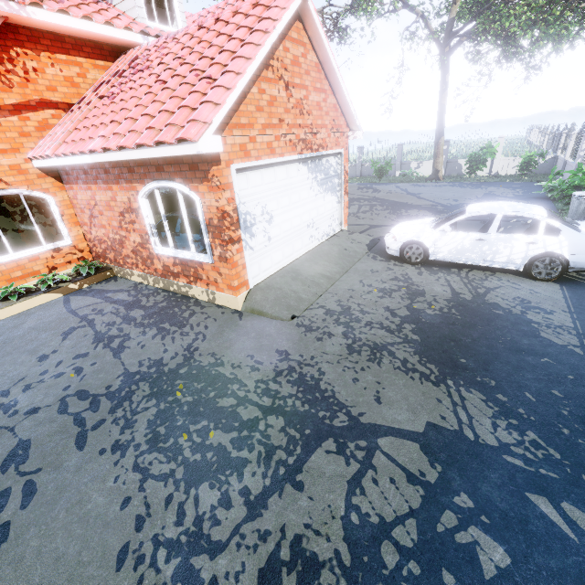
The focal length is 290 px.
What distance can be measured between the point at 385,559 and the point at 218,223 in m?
5.24

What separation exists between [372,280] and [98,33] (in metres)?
9.72

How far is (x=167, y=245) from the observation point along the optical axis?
26.0 ft

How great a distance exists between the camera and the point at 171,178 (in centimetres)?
577

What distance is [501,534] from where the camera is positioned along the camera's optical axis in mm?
2535

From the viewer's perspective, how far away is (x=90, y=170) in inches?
284

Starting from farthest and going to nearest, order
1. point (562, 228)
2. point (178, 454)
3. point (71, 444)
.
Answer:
point (562, 228), point (71, 444), point (178, 454)

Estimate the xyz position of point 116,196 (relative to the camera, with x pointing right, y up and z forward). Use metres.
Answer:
(-4.26, 2.31, 7.07)

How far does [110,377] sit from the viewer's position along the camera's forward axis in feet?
15.6

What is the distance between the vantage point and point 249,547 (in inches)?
102

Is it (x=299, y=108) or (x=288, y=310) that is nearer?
(x=288, y=310)

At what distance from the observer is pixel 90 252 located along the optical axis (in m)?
9.09

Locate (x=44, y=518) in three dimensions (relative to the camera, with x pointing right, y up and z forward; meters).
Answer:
(-2.49, -2.27, 2.93)

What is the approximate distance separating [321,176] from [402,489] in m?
7.78

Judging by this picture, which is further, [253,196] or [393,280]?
[393,280]

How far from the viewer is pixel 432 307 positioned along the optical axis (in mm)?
5891

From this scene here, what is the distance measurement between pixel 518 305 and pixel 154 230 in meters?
7.96

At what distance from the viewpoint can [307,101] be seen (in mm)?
7098

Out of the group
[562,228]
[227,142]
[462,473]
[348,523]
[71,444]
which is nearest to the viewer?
[348,523]

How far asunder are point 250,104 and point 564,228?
22.4ft

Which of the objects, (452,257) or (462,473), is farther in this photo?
(452,257)

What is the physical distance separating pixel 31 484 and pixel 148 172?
5.41 m

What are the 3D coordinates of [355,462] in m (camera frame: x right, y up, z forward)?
(0.68, -1.86, 3.19)
